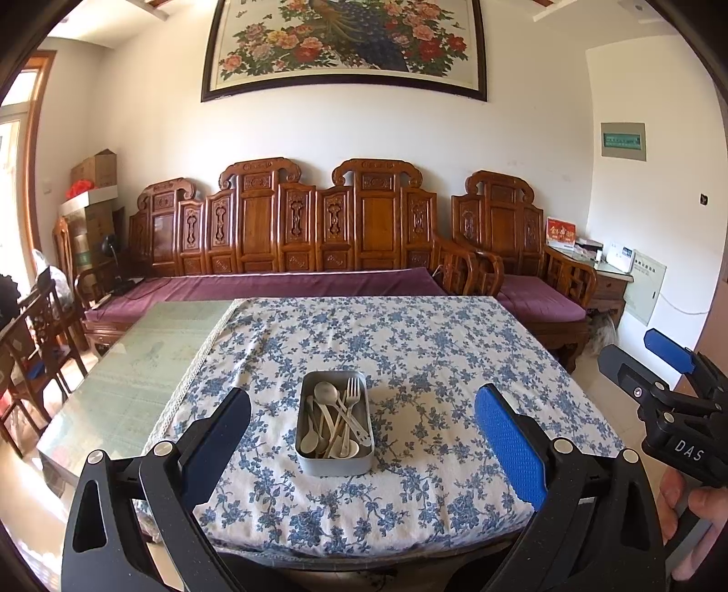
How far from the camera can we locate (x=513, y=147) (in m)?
1.427

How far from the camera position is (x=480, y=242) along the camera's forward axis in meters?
1.591

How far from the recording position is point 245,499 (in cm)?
32.8

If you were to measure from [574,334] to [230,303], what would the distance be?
5.329 ft

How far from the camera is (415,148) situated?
4.744 feet

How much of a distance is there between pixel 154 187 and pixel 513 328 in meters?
2.160

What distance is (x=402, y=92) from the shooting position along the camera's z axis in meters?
1.284

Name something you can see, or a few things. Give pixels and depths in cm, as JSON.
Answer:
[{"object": "counter", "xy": [410, 346], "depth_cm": 72.2}, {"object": "flowered cloth", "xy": [432, 355], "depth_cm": 68.8}, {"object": "tin", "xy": [335, 424], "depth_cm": 47.6}, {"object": "fork", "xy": [351, 392], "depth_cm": 53.6}]

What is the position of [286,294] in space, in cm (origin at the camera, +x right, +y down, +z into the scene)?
(-36.1, -7.3, 128.0)

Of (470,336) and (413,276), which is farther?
(413,276)

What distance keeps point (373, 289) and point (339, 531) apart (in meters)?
1.122

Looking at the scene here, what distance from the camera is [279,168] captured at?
141.9 centimetres

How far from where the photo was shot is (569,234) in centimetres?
155.4

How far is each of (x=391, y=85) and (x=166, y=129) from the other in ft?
4.898

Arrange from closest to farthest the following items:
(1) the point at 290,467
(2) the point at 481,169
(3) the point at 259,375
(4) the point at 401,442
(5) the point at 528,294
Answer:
(1) the point at 290,467 → (4) the point at 401,442 → (3) the point at 259,375 → (5) the point at 528,294 → (2) the point at 481,169

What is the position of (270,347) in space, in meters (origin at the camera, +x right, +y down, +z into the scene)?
(-0.245, 0.098, 0.702)

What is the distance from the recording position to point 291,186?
1.461 meters

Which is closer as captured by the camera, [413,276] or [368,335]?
[368,335]
